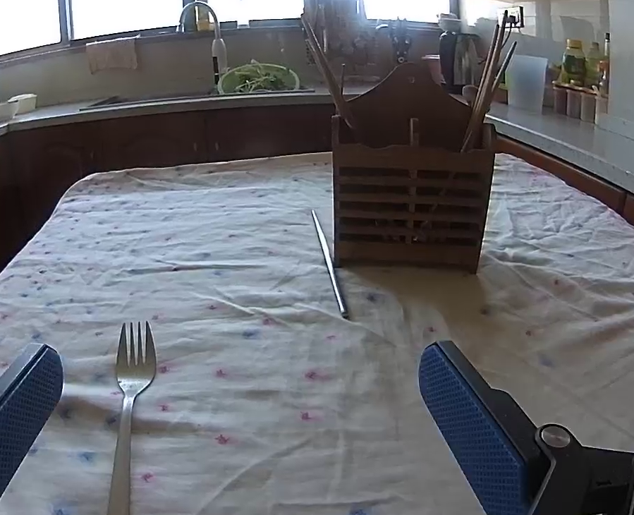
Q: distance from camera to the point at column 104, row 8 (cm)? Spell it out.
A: one hundred sixty-eight centimetres
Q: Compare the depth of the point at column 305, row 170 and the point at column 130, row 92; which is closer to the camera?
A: the point at column 305, row 170
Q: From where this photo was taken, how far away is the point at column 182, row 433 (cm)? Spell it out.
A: twenty-two centimetres
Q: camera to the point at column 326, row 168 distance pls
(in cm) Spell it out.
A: sixty-six centimetres
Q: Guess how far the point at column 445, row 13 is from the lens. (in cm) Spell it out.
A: one hundred ninety-one centimetres
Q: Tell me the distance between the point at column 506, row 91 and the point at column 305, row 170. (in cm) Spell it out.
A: eighty-six centimetres
